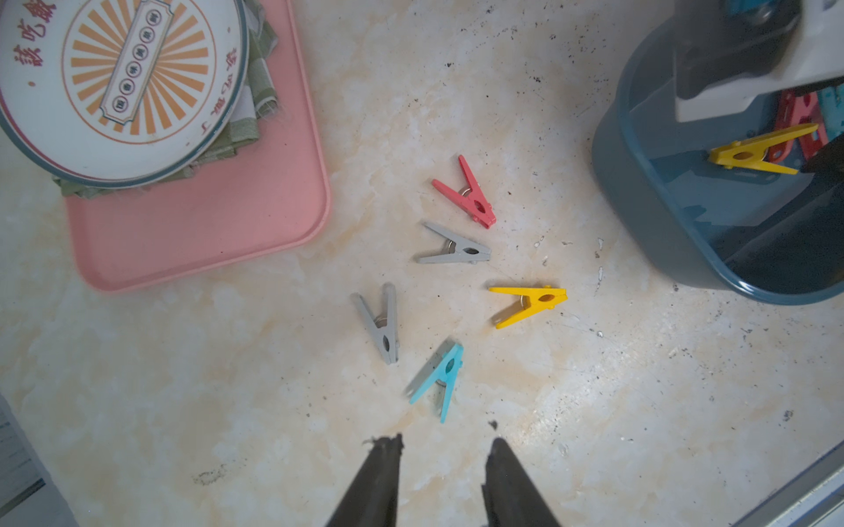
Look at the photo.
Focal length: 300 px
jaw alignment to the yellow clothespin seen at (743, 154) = right: 21 centimeters, then up: 7 centimeters
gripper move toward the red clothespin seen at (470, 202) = right: 3 centimeters, then up: 4 centimeters, then forward: 16 centimeters
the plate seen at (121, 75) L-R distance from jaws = left: 24 centimeters
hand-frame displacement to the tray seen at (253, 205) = left: 15 centimeters, then up: 3 centimeters, then forward: 18 centimeters
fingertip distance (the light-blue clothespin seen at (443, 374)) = 12 centimeters
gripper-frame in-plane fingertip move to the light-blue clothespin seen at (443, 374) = right: 1 centimeter, then down: 7 centimeters
